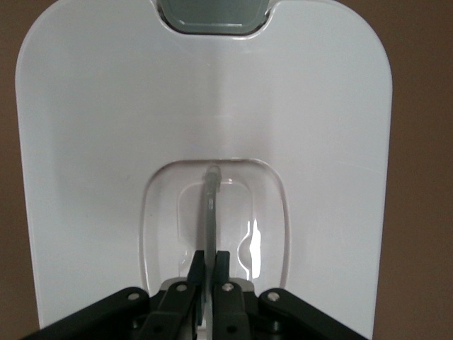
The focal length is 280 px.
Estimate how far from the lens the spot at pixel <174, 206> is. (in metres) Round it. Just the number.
0.20

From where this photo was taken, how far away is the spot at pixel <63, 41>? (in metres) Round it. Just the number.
0.17

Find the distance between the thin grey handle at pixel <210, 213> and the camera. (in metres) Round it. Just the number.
0.17

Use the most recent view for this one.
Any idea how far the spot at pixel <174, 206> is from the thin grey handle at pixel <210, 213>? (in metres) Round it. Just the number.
0.04

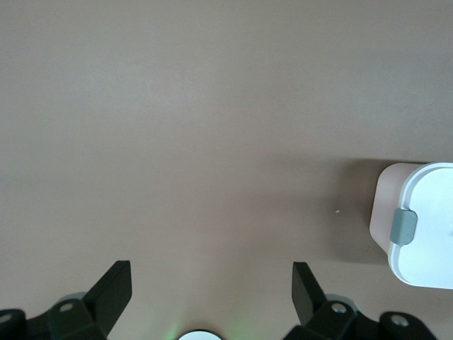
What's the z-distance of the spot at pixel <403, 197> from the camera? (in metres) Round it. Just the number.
0.48

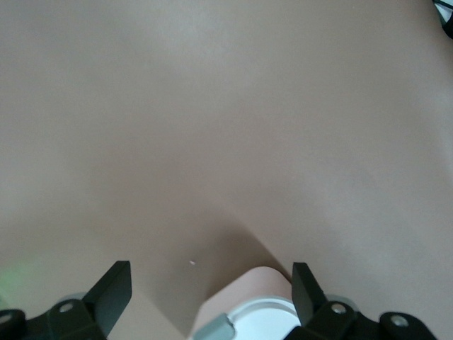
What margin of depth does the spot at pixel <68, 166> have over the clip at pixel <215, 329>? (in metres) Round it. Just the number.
0.13

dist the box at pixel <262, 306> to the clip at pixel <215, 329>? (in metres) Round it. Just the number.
0.07

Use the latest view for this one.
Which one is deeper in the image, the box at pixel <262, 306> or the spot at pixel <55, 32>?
spot at pixel <55, 32>

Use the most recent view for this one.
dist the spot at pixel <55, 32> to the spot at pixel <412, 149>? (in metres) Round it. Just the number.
0.65

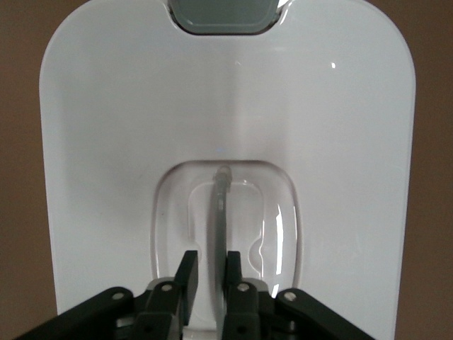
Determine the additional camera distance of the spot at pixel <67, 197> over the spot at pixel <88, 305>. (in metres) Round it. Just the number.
0.07

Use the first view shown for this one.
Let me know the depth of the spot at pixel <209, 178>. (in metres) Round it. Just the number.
0.19

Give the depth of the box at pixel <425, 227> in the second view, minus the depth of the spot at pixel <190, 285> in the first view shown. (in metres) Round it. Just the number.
0.37

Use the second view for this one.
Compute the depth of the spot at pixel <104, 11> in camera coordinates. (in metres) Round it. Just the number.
0.57

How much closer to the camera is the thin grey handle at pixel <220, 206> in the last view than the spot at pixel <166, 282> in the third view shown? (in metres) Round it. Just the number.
0.38

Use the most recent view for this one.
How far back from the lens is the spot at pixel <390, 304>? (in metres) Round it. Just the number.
0.19

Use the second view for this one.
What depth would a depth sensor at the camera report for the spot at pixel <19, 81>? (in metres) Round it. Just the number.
0.59

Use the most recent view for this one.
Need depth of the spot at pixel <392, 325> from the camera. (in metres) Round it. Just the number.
0.19

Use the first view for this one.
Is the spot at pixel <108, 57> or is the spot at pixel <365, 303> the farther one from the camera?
spot at pixel <365, 303>

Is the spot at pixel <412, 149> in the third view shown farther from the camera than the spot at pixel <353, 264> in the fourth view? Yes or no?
Yes.

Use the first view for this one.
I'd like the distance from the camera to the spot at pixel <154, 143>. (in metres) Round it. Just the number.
0.19

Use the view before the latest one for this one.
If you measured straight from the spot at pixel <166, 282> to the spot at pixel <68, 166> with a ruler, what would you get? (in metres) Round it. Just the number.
0.30

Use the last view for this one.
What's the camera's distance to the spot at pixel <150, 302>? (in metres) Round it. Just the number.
0.11

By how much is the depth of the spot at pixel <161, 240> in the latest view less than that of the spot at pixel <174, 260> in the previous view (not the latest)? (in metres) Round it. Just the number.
0.35

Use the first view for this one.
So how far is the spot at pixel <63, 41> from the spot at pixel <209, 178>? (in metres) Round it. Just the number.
0.13

